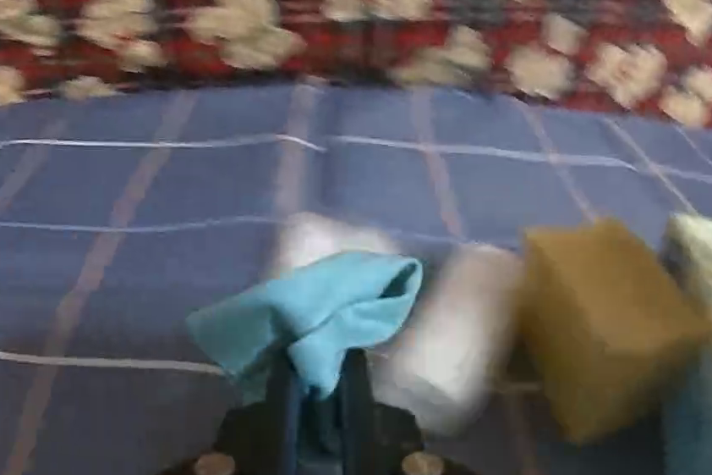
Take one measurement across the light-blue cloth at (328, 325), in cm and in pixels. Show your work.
Real size ≈ 5.3 cm
Opposite edges: (223, 371), (422, 285)
Apparent size = √((422 - 223)² + (371 - 285)²) = 217 px
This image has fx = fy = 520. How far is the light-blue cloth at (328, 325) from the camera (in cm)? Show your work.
Distance from the camera = focal length × real size / apparent size = 520 × 5.3 / 217 = 12.7 cm
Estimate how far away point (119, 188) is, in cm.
28.6
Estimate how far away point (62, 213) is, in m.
0.26
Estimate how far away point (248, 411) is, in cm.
9.8
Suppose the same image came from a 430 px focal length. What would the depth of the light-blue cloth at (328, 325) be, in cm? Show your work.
Distance from the camera = focal length × real size / apparent size = 430 × 5.3 / 217 = 10.5 cm
